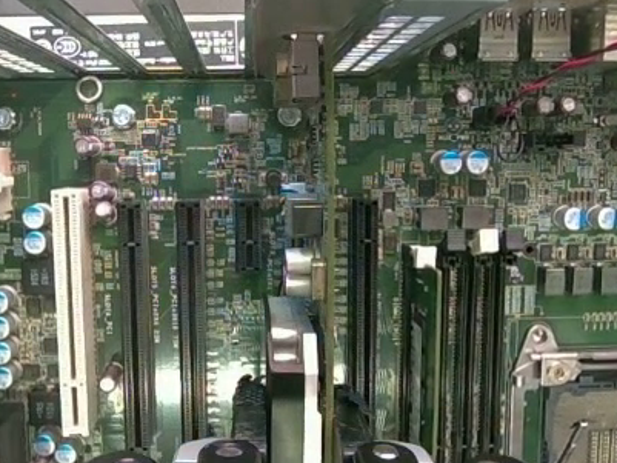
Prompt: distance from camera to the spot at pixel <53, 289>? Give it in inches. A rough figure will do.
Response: ~8 inches

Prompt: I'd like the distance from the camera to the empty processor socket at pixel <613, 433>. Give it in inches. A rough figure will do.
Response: ~9 inches

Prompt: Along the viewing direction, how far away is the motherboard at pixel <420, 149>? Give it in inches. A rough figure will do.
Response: ~9 inches

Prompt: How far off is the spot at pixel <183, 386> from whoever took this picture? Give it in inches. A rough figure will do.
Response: ~9 inches

